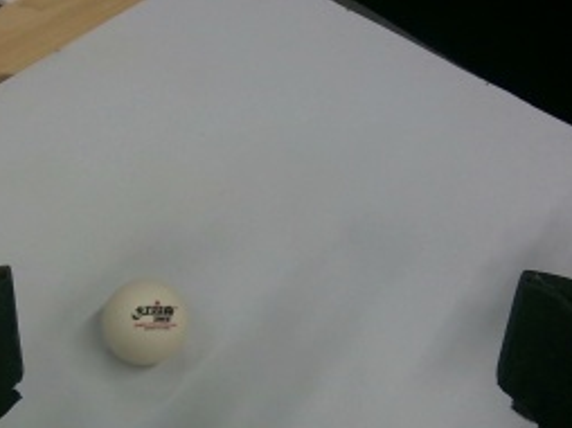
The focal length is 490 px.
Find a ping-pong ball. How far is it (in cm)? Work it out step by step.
Location: (145, 311)
Opposite edges: (102, 323), (185, 323)
Size in the image = 185 - 102 = 83 px
Real size ≈ 3.7 cm
Distance = focal length × real size / size in the image = 490 × 3.7 / 83 = 21.8 cm
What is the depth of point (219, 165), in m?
0.308
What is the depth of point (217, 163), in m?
0.309
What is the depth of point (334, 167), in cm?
31.4
